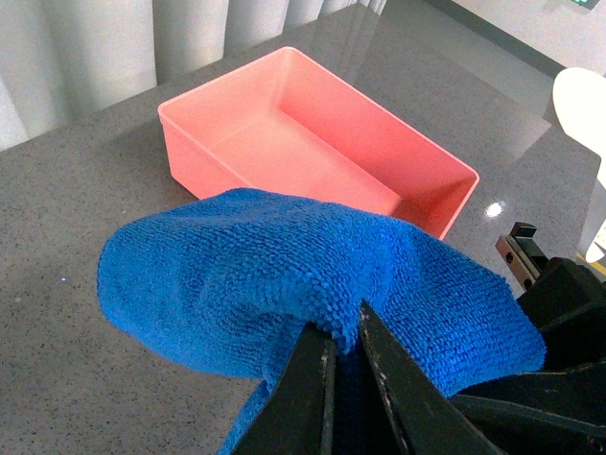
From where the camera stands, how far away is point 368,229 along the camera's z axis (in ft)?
0.402

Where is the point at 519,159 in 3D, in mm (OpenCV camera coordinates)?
(423, -132, 746)

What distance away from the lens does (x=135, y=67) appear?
1.737 ft

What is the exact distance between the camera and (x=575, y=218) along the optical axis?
676 mm

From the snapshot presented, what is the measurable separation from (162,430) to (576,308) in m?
0.324

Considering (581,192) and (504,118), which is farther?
(504,118)

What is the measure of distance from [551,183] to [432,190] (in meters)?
0.345

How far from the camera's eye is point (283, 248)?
0.326 feet

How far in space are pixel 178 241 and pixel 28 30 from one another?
1.365ft

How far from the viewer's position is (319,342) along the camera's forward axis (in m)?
0.079

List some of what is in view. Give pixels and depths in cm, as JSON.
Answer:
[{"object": "towel", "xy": [283, 257], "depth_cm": 9.6}, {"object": "pink bin", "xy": [225, 150], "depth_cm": 54.3}]

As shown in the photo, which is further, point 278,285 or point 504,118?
point 504,118

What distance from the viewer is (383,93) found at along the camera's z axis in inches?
29.85

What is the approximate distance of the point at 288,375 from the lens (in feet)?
0.228

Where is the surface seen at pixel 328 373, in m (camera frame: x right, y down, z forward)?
(0.005, 0.028, 0.072)

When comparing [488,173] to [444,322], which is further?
[488,173]

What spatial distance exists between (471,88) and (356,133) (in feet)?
1.593

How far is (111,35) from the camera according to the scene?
0.470 m
